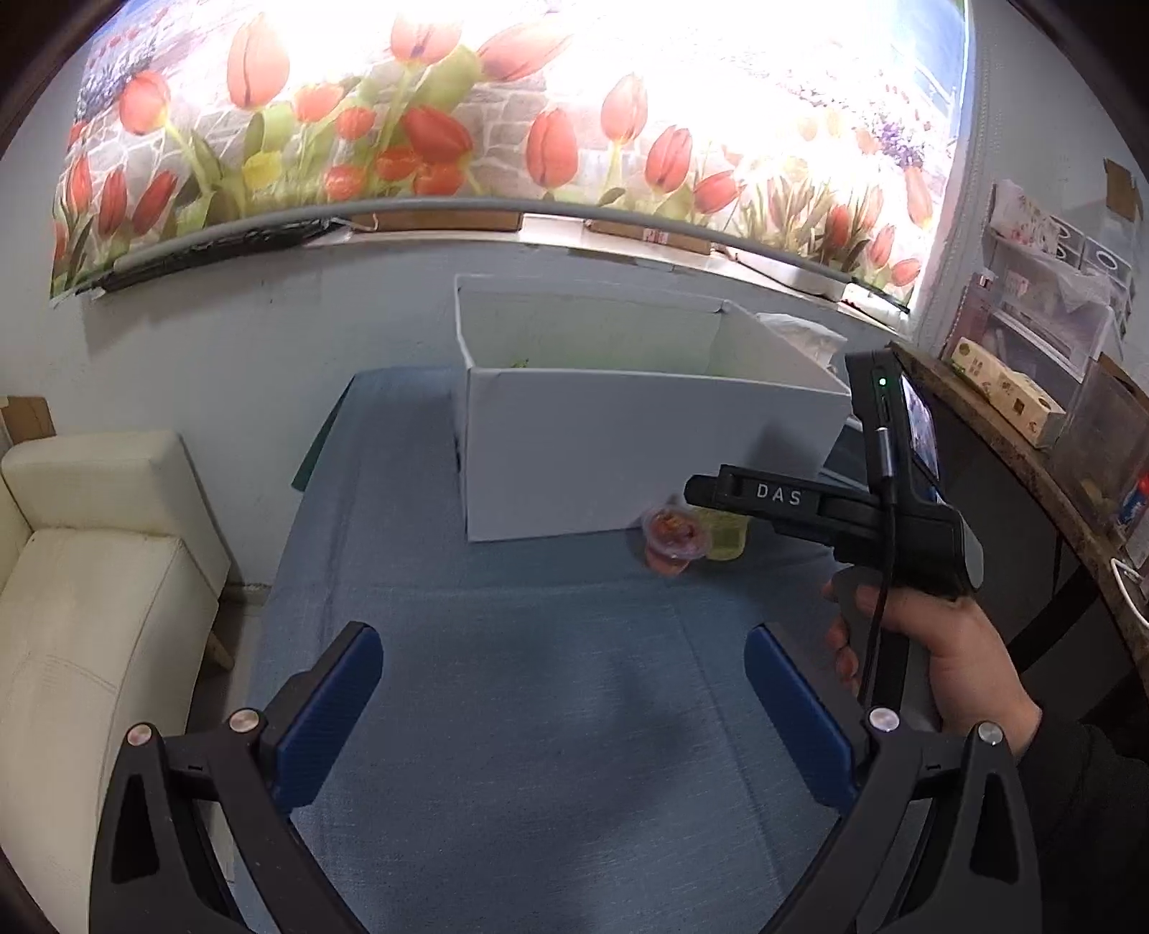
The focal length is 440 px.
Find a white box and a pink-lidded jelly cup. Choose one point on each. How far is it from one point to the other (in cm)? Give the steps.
White box: pixel (596, 394), depth: about 22.6 cm
Pink-lidded jelly cup: pixel (676, 533), depth: about 27.0 cm
Gap in the image plane: about 9.3 cm
Depth gap = 27.0 - 22.6 = 4.4 cm
Total distance = sqrt(gap in the image plane^2 + depth gap^2) = sqrt(9.3^2 + 4.4^2) = 10.3 cm
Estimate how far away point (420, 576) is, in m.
0.252
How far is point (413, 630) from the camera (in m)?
0.224
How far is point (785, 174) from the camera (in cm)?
43.6
